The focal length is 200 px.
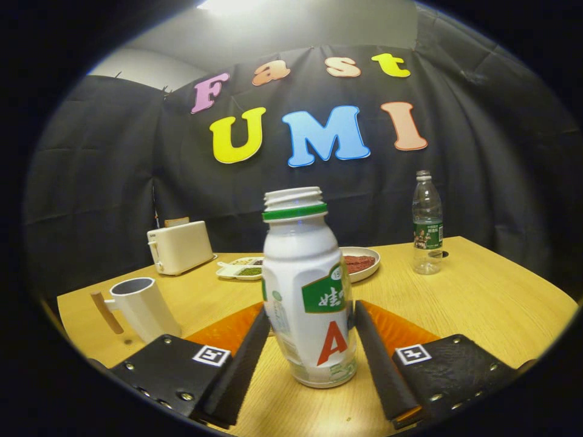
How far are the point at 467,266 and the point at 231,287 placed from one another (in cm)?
53.3

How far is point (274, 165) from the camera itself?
838 mm

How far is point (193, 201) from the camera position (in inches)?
38.44

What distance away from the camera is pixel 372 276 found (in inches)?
15.21

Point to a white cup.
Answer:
[143,306]

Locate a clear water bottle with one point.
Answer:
(427, 223)

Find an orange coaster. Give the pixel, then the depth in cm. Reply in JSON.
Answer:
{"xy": [395, 328], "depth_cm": 8.6}

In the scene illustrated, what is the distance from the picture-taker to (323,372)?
0.097 meters

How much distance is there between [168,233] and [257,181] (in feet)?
1.544

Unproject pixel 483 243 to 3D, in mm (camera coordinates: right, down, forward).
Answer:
(807, 113, 540)

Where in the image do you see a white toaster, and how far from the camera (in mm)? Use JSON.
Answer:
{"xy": [181, 246], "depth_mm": 563}

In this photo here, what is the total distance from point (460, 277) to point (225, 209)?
3.058 ft

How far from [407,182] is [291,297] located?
0.793 meters

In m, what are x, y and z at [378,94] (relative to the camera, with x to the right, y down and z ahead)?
(0.375, -0.673, 0.686)

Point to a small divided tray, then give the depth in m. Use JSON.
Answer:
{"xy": [240, 269], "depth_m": 0.494}

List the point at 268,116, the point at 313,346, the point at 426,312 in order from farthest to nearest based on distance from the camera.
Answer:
1. the point at 268,116
2. the point at 426,312
3. the point at 313,346

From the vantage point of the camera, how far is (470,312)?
155 mm

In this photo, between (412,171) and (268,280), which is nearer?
(268,280)

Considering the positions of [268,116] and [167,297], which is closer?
[167,297]

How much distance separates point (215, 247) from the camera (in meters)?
0.960

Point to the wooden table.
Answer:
(480, 297)

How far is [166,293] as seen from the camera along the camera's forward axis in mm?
394

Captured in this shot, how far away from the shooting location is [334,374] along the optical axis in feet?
0.324
